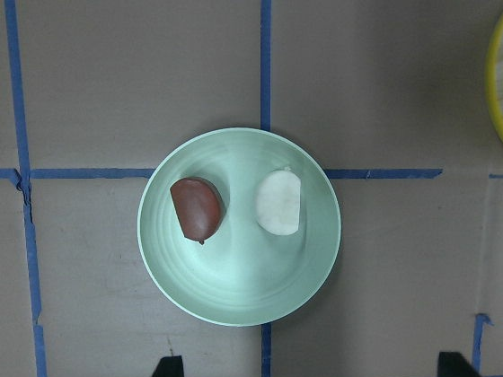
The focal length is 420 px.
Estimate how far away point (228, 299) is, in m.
0.441
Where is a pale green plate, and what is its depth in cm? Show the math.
Location: (250, 276)
Endpoints: (137, 227), (339, 227)
Size in the image = 339 - 137 = 202 px
True size ~ 19.9 cm
Depth = focal length * true size / size in the image = 420 * 19.9 / 202 = 41.4 cm
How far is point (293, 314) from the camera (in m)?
0.457
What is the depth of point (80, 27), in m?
0.397
